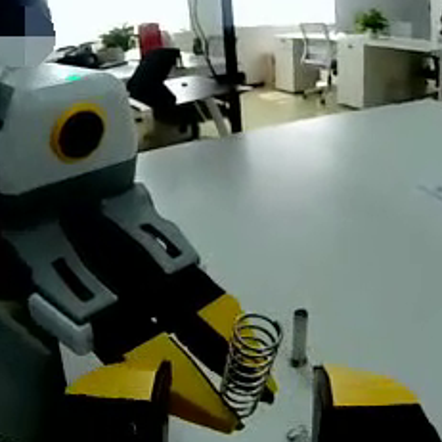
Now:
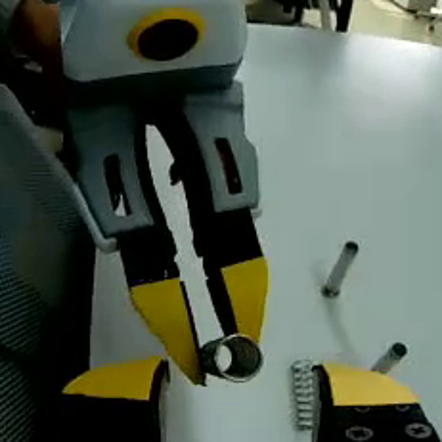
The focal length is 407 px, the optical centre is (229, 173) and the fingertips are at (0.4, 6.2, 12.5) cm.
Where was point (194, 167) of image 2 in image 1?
[132, 251]
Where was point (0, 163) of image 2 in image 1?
out of view
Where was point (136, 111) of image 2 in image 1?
[65, 225]
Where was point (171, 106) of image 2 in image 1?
[93, 212]
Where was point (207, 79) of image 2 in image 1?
[118, 179]
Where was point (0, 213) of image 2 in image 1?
out of view
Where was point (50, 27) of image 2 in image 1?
out of view
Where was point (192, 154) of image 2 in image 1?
[126, 241]
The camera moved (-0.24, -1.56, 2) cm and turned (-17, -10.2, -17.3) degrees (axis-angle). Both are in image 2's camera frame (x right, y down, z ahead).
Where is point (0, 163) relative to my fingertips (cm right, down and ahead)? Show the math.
Same point in image 1: out of view, so can't triangulate
Depth by eye ≈ 27.1 cm
Right of the camera ≈ -17.2 cm
Down from the camera ≈ -0.7 cm
From the fingertips = (right, down, depth) - fingertips = (-17.2, -0.7, 27.1) - (0.4, 6.2, 12.5) = (-17.6, -6.9, 14.6) cm
Would closing now pinch that exact spot? no
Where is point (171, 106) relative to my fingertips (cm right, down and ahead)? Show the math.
Same point in image 1: (93, 212)
Lens distortion: too large to triangulate
Depth by eye ≈ 18.1 cm
Right of the camera = (x - centre x) * depth / focal length = (171 - 229) * 18.1 / 407 = -2.6 cm
Down from the camera = (y - centre y) * depth / focal length = (106 - 173) * 18.1 / 407 = -3.0 cm
From the fingertips = (right, down, depth) - fingertips = (-2.6, -3.0, 18.1) - (0.4, 6.2, 12.5) = (-3.0, -9.2, 5.6) cm
Would closing now pinch that exact spot? no
